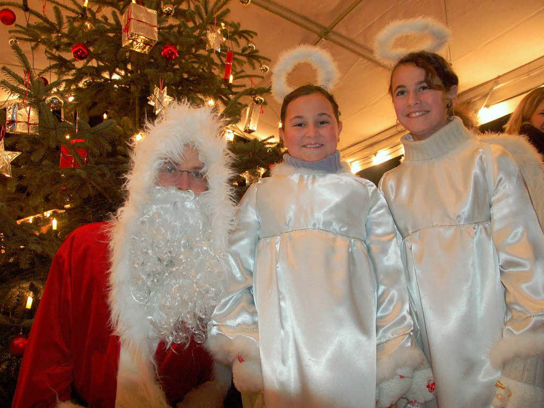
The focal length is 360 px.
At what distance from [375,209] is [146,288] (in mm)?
1212

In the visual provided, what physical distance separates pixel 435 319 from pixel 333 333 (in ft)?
1.71

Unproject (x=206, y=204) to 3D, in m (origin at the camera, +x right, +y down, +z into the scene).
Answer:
(-0.33, 0.00, 1.86)

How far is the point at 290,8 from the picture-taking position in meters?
4.62

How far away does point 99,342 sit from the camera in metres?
1.66

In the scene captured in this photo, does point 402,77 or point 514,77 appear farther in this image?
point 514,77

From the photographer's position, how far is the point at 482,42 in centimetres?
462

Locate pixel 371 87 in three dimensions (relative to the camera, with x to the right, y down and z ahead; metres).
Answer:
(1.56, -1.83, 5.69)

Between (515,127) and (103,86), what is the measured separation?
311 centimetres

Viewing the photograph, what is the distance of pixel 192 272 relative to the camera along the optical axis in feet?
5.84

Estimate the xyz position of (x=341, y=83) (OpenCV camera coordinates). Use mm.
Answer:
(1078, -1872, 5652)

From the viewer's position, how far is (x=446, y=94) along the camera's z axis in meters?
2.01

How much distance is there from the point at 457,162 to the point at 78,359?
2.07 metres

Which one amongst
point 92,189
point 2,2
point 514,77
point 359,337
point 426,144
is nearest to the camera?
point 359,337

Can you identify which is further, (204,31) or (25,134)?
(204,31)

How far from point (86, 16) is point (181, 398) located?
2936 millimetres

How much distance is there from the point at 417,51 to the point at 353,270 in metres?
1.35

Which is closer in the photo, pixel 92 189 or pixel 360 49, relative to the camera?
pixel 92 189

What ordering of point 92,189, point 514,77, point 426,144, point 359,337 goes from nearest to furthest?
point 359,337 → point 426,144 → point 92,189 → point 514,77

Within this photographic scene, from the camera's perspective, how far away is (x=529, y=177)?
2.04 metres

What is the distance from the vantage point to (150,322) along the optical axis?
1.69 metres

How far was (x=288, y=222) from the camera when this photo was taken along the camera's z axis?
1.81 meters

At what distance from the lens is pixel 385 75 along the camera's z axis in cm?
550
